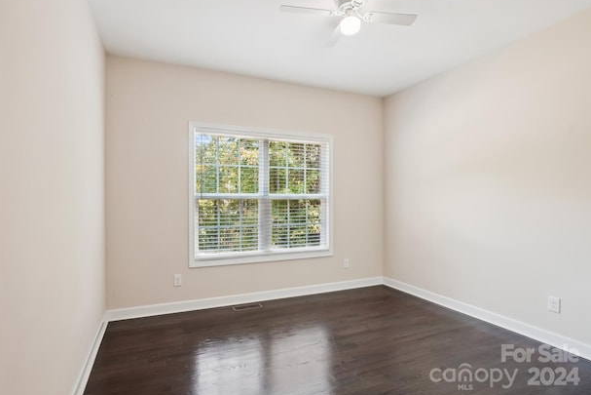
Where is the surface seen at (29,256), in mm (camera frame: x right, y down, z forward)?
(-1037, 228, 1205)

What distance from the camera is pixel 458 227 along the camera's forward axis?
138 inches

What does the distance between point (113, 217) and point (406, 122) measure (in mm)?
3695

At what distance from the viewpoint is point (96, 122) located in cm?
263

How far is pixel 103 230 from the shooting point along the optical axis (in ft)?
9.80

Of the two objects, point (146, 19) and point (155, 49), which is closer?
point (146, 19)

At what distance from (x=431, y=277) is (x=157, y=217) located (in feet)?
10.7

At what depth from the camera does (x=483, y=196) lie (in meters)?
3.24

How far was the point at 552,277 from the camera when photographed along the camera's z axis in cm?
269

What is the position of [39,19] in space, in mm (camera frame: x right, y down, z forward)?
(-1085, -750, 1297)

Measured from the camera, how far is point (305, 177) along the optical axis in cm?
416

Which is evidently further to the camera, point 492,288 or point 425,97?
point 425,97

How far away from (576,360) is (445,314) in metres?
1.09

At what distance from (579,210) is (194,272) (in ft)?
11.7

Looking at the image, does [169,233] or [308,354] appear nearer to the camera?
[308,354]

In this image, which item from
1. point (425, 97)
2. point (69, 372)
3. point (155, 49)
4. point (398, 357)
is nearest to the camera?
point (69, 372)

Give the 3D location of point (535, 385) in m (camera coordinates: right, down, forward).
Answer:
(1.59, 1.25, 2.12)

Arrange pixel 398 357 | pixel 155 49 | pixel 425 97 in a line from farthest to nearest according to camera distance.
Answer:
pixel 425 97, pixel 155 49, pixel 398 357

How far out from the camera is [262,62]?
131 inches

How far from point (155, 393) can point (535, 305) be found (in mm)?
3130

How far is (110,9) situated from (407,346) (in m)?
3.59

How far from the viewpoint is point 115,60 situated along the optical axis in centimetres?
314

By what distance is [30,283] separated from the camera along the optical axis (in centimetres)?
121
